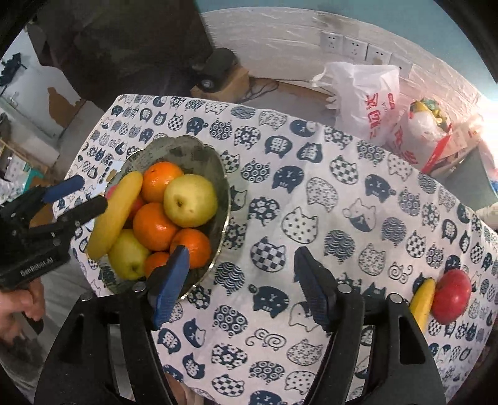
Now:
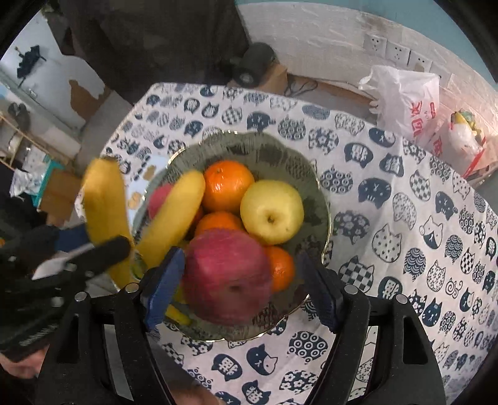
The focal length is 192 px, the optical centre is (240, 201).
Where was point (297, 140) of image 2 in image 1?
[225, 139]
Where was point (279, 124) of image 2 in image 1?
[210, 127]
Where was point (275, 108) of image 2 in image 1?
[208, 113]
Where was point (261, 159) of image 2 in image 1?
[194, 158]
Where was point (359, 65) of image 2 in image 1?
[316, 63]
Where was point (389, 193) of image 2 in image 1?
[302, 178]
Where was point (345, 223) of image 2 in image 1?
[258, 208]
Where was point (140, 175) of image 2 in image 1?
[104, 178]
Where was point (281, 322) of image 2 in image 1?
[206, 297]
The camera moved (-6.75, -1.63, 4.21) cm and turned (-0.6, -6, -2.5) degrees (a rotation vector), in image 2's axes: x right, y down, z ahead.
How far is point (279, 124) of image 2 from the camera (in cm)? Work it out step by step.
Match in image 1: (210, 127)
Lens distortion: too large to triangulate
Depth: about 25.7 cm
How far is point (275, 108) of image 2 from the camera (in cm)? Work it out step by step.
Match in image 1: (208, 113)
Lens distortion: too large to triangulate
Depth: about 26.0 cm
